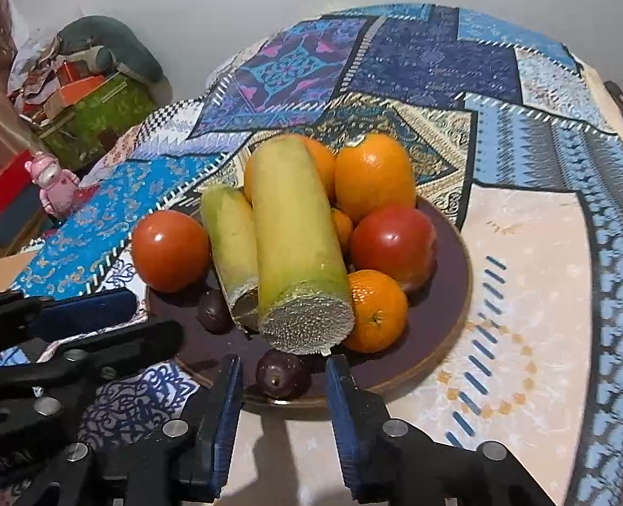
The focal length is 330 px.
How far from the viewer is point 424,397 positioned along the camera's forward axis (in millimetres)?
139

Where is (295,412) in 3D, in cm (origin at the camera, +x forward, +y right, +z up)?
(14.2, -0.6, -7.4)

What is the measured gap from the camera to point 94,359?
8.9 cm

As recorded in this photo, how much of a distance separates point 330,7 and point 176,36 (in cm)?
69.7

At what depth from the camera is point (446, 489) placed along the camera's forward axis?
0.060 metres

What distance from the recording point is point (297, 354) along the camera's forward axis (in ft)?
0.429

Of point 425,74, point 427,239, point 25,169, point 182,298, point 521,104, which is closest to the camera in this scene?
point 427,239

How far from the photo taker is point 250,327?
0.544 feet

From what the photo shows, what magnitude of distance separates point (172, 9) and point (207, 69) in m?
0.355

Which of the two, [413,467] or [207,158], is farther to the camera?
[207,158]

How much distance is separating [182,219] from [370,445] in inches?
5.91

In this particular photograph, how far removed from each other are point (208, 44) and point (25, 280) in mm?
1365

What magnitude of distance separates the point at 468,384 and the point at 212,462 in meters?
0.124

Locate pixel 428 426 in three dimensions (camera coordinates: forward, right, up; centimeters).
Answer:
(12.9, 5.4, -7.6)

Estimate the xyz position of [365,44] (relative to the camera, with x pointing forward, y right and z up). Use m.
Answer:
(0.391, 0.080, 0.288)

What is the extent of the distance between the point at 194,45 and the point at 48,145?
0.851 metres

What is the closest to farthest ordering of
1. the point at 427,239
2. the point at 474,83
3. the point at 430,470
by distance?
the point at 430,470 → the point at 427,239 → the point at 474,83

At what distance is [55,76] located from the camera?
1.078 metres

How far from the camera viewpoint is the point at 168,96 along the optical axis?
4.787 feet

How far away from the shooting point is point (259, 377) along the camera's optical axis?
127 millimetres

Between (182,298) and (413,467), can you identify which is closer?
(413,467)

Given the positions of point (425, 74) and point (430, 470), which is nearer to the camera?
point (430, 470)

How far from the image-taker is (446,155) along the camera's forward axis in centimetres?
27.0
